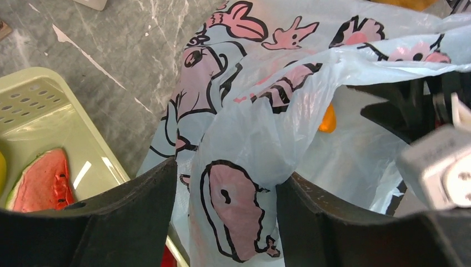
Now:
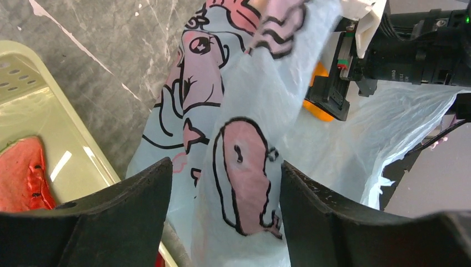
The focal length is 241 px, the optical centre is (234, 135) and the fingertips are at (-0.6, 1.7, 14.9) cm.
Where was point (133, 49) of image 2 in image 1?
[143, 66]
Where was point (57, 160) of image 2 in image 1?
[79, 169]
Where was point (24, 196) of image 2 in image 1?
[51, 202]
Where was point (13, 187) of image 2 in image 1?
[42, 194]
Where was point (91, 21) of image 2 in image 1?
[107, 43]
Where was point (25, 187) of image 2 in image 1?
[52, 193]
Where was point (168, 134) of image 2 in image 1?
[172, 144]
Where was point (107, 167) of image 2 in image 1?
[123, 175]
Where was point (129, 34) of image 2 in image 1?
[140, 52]
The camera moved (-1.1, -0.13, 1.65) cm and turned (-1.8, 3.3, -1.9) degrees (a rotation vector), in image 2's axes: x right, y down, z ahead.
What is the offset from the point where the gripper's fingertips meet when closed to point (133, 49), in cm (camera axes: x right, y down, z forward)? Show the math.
Same point in image 1: (143, 66)
Lens distortion: small
With the camera's turn undone = (143, 66) rotated by (1.8, -3.3, 1.9) degrees = (128, 53)
Parallax in x = 128 - 133 = -5 px, too small to triangulate
Estimated depth ≈ 27.0 cm
Right of the camera ≈ -11.5 cm
Down from the camera ≈ -9.6 cm
From the fingertips = (right, down, depth) - fingertips = (-11.5, -9.6, 27.0) - (-0.6, 1.7, 14.9) = (-10.9, -11.3, 12.1) cm
Between the fingers? no
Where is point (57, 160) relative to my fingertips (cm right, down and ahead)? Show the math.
Same point in image 1: (79, 169)
Lens distortion: small
With the camera's turn undone = (79, 169) rotated by (1.8, -3.3, 1.9) degrees = (58, 157)
Parallax in y = 157 - 160 = -3 px, too small to triangulate
Estimated depth ≈ 23.8 cm
Right of the camera ≈ -17.8 cm
Down from the camera ≈ 2.6 cm
From the fingertips = (right, down, depth) - fingertips = (-17.8, 2.6, 23.8) - (-0.6, 1.7, 14.9) = (-17.2, 0.9, 8.9) cm
Between the fingers? no
